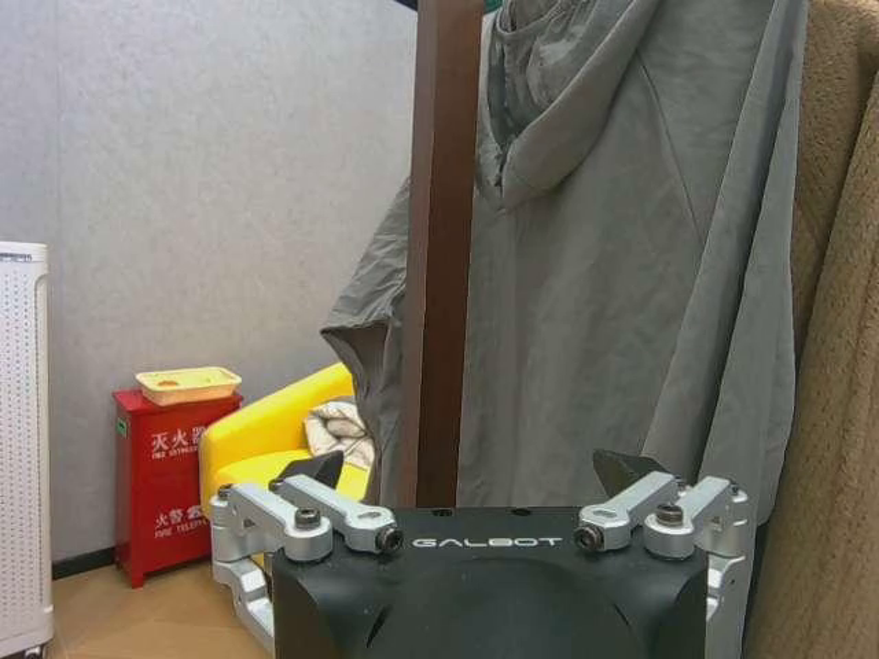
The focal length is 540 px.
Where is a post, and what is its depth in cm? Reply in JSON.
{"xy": [449, 24], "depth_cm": 38.4}
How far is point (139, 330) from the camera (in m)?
1.774
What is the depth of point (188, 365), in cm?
189.4
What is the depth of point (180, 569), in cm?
177.5
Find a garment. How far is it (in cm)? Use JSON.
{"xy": [816, 604], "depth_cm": 27.2}
